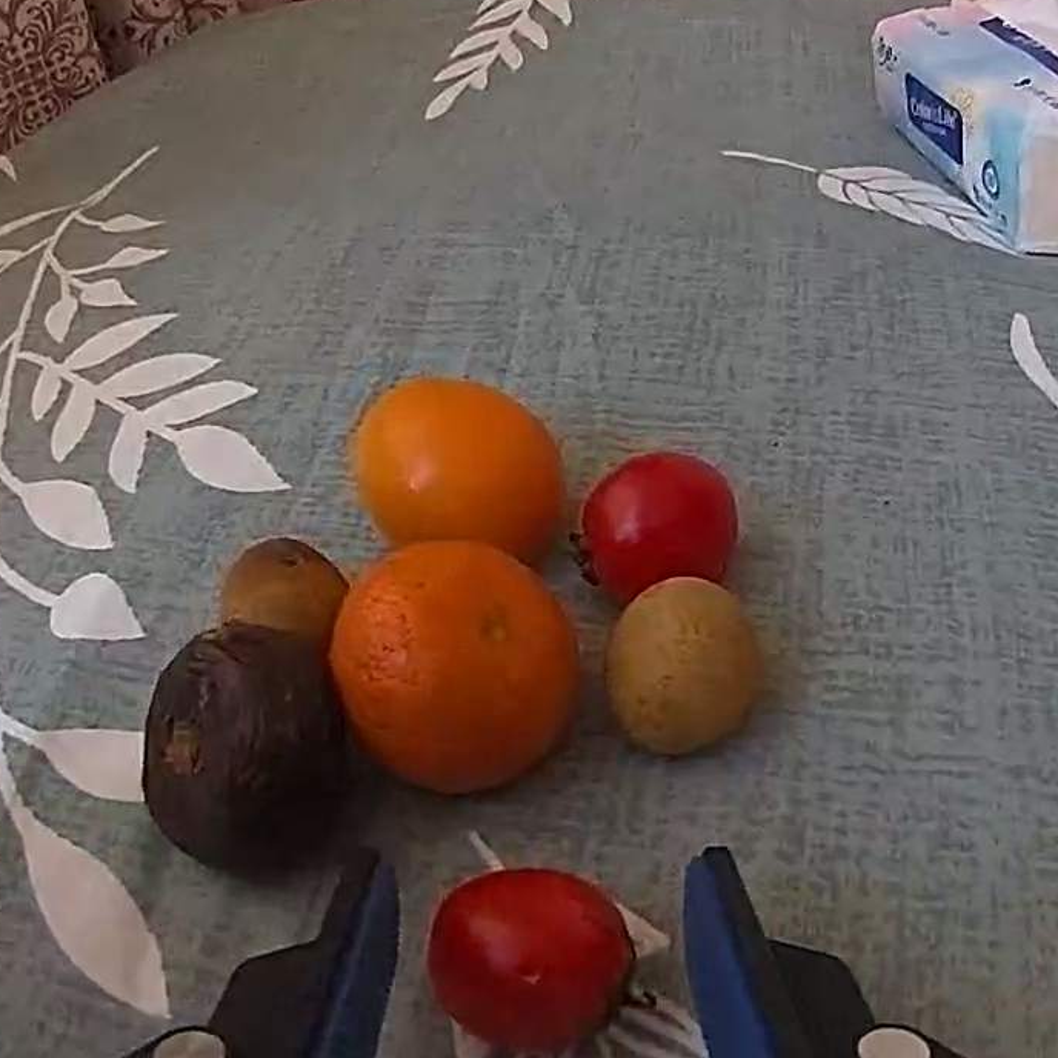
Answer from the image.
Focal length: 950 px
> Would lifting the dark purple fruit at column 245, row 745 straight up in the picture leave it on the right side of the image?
no
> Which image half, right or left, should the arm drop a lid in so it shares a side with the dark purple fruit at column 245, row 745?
left
